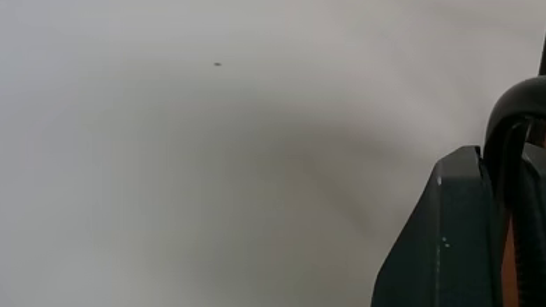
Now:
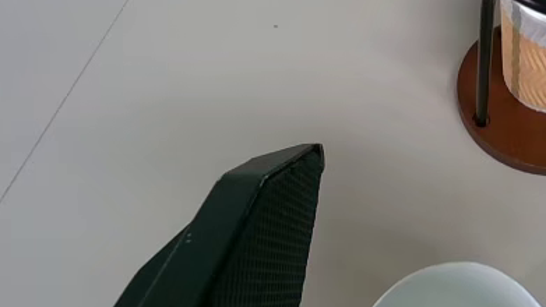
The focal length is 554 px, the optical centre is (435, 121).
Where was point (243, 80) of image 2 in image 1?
[155, 135]
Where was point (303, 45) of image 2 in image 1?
[256, 94]
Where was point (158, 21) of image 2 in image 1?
[46, 24]
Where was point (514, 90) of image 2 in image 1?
out of view
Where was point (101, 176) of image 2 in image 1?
out of view
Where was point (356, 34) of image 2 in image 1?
[337, 90]
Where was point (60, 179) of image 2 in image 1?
out of view
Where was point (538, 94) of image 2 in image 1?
out of view
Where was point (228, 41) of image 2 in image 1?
[144, 70]
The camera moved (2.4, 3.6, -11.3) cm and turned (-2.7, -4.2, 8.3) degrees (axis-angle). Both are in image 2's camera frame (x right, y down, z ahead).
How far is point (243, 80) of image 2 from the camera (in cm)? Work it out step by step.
Same point in image 1: (155, 135)
Lens distortion: small
Corrected for the turn = (155, 135) rotated by (2.7, 4.2, -8.3) degrees = (207, 145)
Parallax in y = 145 - 80 = 65 px
Pixels from centre = 145 - 121 = 24 px
Depth = (focal length · move down - pixels from centre · move ahead) / parallax = (554 · 3.6 - 24 · (-11.3)) / 65 = (1994.4 - (-271.2)) / 65 = 2265.6 / 65 = 34.9 cm
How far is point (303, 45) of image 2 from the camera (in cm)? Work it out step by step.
Same point in image 1: (256, 94)
Lens distortion: small
Corrected for the turn = (256, 94) rotated by (2.7, 4.2, -8.3) degrees = (296, 91)
Parallax in y = 91 - 45 = 46 px
Pixels from centre = 91 - 121 = -30 px
Depth = (focal length · move down - pixels from centre · move ahead) / parallax = (554 · 3.6 - (-30) · (-11.3)) / 46 = (1994.4 - 339) / 46 = 1655.4 / 46 = 36.0 cm
